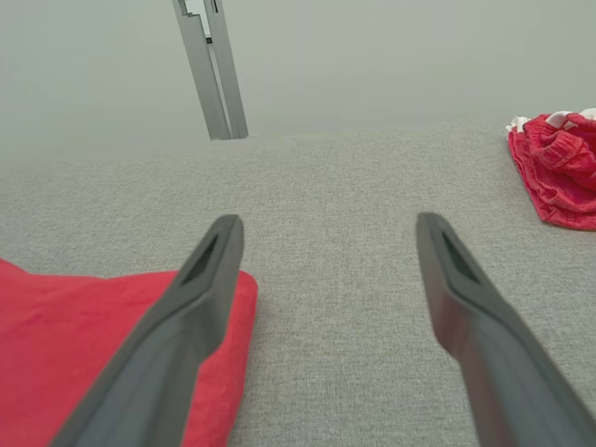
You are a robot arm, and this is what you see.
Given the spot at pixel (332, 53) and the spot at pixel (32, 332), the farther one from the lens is the spot at pixel (332, 53).
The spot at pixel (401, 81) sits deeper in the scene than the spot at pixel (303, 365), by 52.5 cm.
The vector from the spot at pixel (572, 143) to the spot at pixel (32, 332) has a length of 36.1 cm.
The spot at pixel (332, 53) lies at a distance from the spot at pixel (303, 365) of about 63.4 cm.
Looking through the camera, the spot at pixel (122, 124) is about 86.0 cm away.
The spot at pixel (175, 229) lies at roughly 35.0 cm from the camera.
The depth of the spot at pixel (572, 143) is 29.7 cm.
